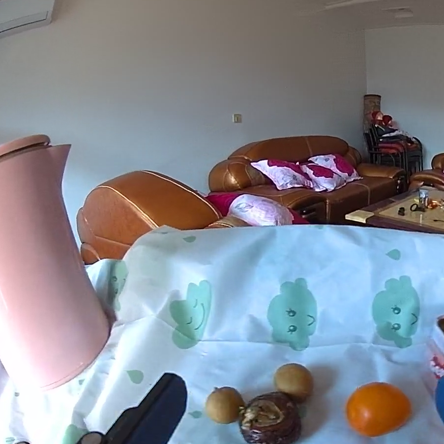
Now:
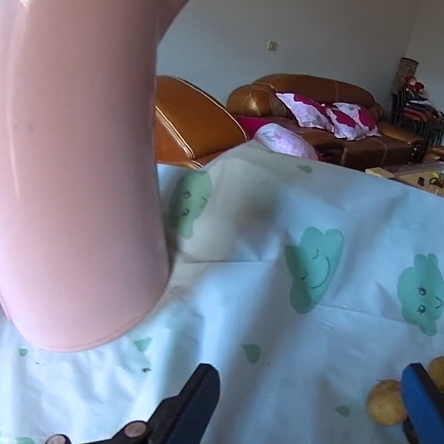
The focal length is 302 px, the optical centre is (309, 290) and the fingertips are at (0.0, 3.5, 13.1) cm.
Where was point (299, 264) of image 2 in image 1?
[185, 313]
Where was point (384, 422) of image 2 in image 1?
[216, 419]
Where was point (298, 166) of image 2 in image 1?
[185, 238]
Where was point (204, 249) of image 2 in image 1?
[125, 314]
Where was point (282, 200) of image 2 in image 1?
[170, 268]
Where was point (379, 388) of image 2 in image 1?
[212, 394]
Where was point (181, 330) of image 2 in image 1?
[99, 368]
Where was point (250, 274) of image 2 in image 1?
[141, 326]
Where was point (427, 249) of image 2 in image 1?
[294, 275]
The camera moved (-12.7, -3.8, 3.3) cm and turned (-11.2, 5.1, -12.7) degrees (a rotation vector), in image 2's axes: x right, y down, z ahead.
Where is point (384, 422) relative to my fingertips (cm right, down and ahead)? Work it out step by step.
Match in image 1: (216, 419)
Lens distortion: too large to triangulate
Depth ≈ 14.3 cm
Right of the camera ≈ 3.9 cm
Down from the camera ≈ 6.9 cm
Offset = (right, down, depth) − fingertips = (3.9, 6.9, 14.3) − (0.0, 3.5, 13.1) = (3.9, 3.4, 1.2) cm
Would the fingertips close on that exact spot? no
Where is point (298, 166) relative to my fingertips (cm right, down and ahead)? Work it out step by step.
Match in image 1: (185, 238)
Lens distortion: too large to triangulate
Depth ≈ 23.3 cm
Right of the camera ≈ -0.9 cm
Down from the camera ≈ -10.2 cm
Offset = (right, down, depth) − fingertips = (-0.9, -10.2, 23.3) − (0.0, 3.5, 13.1) = (-0.9, -13.7, 10.2) cm
Would the fingertips close on that exact spot? no
